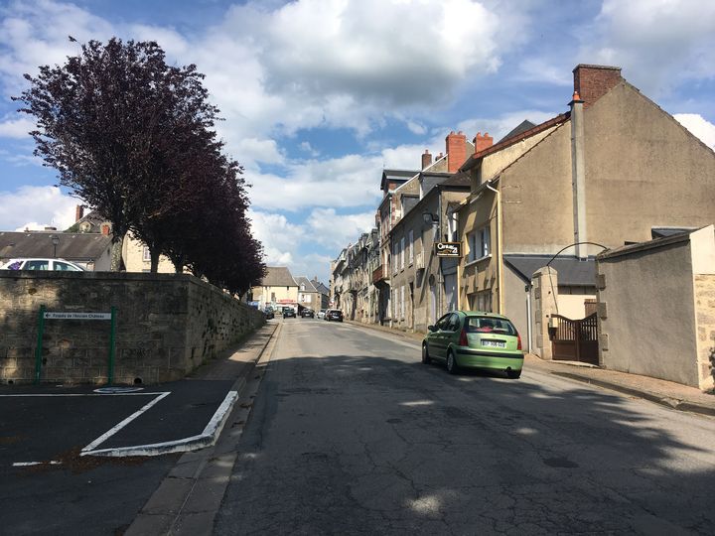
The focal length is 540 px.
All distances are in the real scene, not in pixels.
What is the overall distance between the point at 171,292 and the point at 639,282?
11033mm

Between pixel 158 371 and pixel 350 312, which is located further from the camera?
pixel 350 312

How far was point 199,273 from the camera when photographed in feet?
88.5

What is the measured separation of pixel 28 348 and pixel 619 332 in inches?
545

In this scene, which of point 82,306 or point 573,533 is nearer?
point 573,533

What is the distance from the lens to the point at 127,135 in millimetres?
13391

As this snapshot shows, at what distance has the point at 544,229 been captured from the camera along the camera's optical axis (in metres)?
21.2

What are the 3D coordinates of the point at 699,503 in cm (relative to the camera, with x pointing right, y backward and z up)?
(283, -445, -195)

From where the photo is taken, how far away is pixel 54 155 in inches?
539

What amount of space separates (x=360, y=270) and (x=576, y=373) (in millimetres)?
50894

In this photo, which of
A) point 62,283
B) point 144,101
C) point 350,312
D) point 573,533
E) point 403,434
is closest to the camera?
point 573,533

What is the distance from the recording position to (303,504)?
4430 millimetres

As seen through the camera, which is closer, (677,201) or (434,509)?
(434,509)

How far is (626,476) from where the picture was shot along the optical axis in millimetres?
5184

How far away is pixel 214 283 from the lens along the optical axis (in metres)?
32.6

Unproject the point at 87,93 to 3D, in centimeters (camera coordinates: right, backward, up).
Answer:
(-656, -1306, 424)

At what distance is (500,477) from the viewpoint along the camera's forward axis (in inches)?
200

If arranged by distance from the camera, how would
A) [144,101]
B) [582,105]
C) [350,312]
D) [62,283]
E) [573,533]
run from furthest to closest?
[350,312], [582,105], [144,101], [62,283], [573,533]

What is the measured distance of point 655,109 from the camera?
70.8 ft

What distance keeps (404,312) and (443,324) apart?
23.9m

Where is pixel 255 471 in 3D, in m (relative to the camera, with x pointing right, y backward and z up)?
(-1.02, -5.38, -2.04)

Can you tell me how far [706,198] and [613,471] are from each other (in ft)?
67.4

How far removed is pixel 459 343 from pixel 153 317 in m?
6.86
